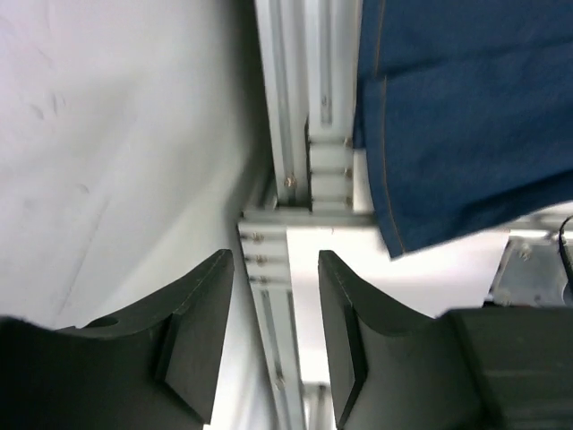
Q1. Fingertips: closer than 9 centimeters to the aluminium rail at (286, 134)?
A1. No

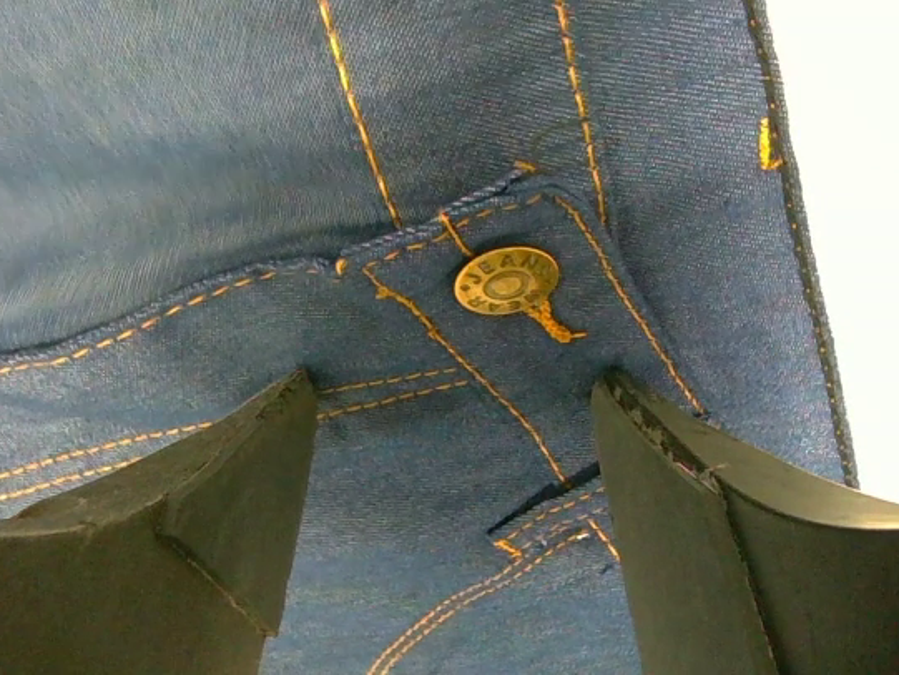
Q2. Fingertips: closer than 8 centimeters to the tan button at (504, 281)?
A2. Yes

